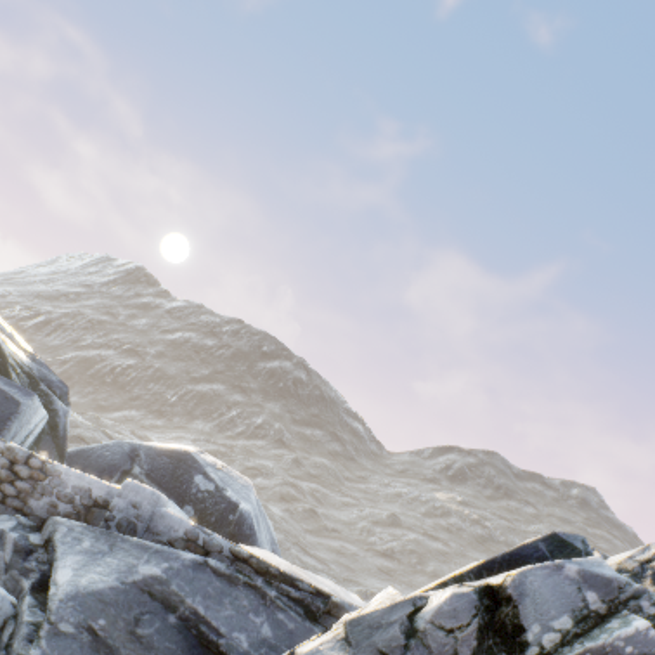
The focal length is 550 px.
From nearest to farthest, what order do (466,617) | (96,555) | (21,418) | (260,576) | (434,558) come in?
(466,617) < (96,555) < (260,576) < (21,418) < (434,558)

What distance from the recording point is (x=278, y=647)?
7260 mm

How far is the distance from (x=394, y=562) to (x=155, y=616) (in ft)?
163

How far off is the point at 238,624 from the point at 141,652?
134 cm

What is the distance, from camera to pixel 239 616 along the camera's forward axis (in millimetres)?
7301

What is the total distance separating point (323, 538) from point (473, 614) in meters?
49.1

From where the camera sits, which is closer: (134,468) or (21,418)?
(21,418)

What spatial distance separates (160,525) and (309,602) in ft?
9.01

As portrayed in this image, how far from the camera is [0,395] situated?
12.9 m

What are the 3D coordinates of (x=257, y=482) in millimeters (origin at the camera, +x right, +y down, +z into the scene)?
(-7898, 17425, 58947)

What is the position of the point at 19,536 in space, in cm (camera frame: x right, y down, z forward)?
(-488, 333, 801)

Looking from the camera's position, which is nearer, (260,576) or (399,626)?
(399,626)

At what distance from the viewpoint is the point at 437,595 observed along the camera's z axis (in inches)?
191

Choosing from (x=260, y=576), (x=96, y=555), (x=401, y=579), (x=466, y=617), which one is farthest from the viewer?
(x=401, y=579)

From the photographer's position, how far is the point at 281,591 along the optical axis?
7846 millimetres

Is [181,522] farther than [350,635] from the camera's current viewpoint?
Yes

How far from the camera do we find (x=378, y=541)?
56.0 metres

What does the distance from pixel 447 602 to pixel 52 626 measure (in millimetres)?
4976

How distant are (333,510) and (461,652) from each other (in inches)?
2403

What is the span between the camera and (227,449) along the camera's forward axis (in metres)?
68.3

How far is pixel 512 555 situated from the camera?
5953 mm

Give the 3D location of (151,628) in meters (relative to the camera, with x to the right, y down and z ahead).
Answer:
(-2.37, 4.07, 6.84)

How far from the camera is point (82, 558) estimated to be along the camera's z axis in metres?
7.31
